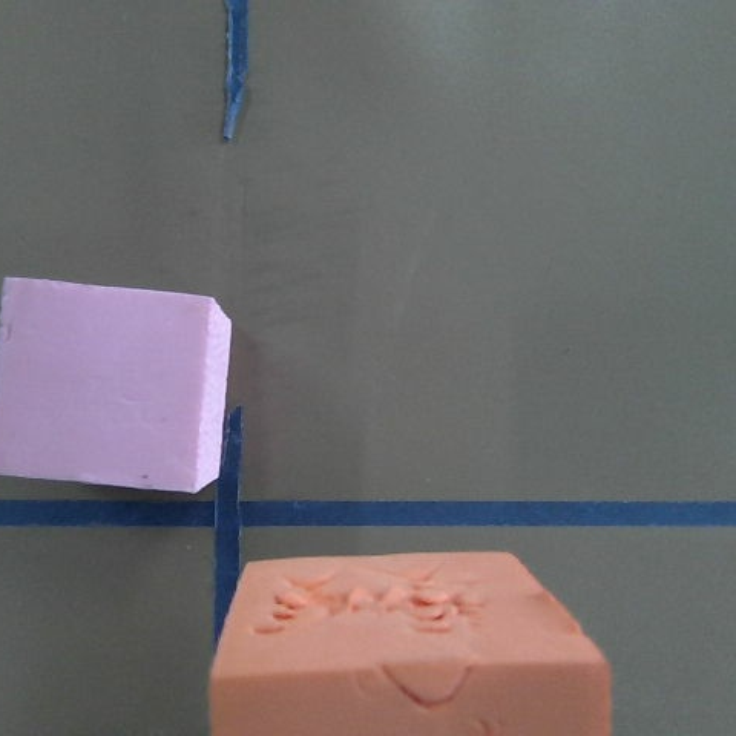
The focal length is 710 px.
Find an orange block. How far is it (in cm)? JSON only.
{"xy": [407, 644], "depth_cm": 12.2}
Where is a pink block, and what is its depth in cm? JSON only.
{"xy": [109, 385], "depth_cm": 21.8}
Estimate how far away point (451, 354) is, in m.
0.286
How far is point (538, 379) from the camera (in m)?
0.288
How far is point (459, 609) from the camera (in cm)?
13.7
